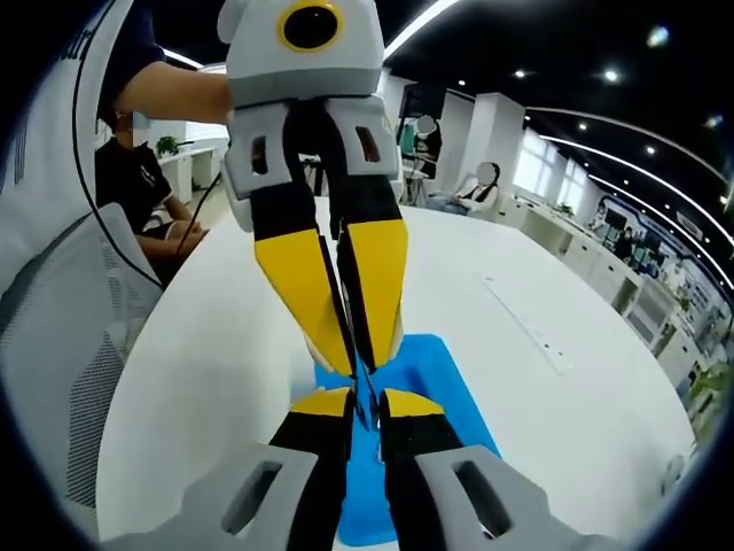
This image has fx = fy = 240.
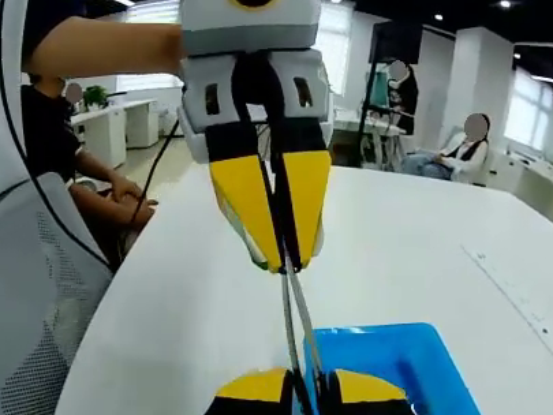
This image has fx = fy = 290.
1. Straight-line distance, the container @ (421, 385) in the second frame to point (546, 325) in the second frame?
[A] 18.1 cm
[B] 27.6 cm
B
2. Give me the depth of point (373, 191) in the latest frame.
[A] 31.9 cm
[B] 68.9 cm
B
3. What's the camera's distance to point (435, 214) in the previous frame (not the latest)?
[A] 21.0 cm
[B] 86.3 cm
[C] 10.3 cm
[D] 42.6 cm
B
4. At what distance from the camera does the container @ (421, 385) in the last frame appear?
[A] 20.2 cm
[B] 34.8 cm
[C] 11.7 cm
A
